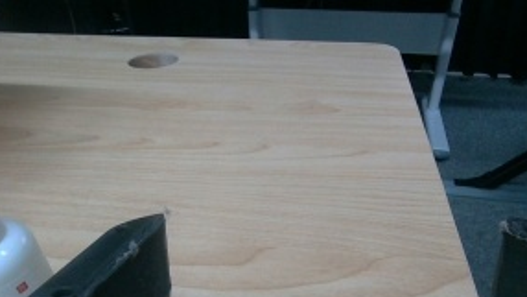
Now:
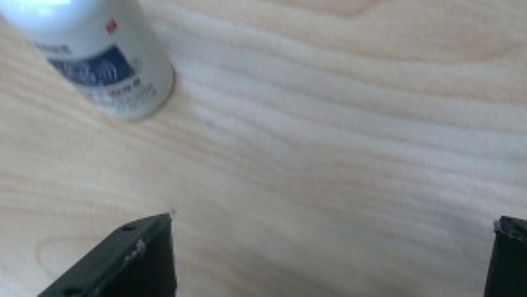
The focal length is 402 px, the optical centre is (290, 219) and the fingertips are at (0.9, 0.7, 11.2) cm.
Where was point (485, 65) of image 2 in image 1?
[356, 277]
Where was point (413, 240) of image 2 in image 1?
out of view
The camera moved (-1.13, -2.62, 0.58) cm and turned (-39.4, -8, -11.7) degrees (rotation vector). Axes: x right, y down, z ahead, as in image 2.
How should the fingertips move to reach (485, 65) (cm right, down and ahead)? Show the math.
Same point in image 1: (356, 277)
Lens distortion: small
With the camera's turn undone = (356, 277) rotated by (39.4, 8, 11.7) degrees = (448, -3)
Parallax in y = -3 - 65 = -68 px
Pixels from centre = -3 - 219 = -222 px
Depth = (focal length × move down - pixels from centre × move ahead) / parallax = (402 × (-2.62) - (-222) × 0.58) / (-68) = (-1053.24 - (-128.76)) / (-68) = -924.48 / (-68) = 13.6 cm
Right of the camera = (x - centre x) × depth / focal length = (485 - 290) × 13.6 / 402 = 6.6 cm
Down from the camera = (y - centre y) × depth / focal length = (65 - 219) × 13.6 / 402 = -5.2 cm
From the fingertips = (right, down, depth) - fingertips = (6.6, -5.2, 13.6) - (0.9, 0.7, 11.2) = (5.7, -5.9, 2.4) cm
Is that point where the fingertips would close? no
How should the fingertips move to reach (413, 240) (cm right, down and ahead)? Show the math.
Same point in image 1: out of view, so can't triangulate
Depth by eye ≈ 13.0 cm
Right of the camera = (x - centre x) × depth / focal length = (413 - 290) × 13.0 / 402 = 4.0 cm
Down from the camera = (y - centre y) × depth / focal length = (240 - 219) × 13.0 / 402 = 0.7 cm
From the fingertips = (right, down, depth) - fingertips = (4.0, 0.7, 13.0) - (0.9, 0.7, 11.2) = (3.1, 0.0, 1.8) cm
Is that point where the fingertips would close? no
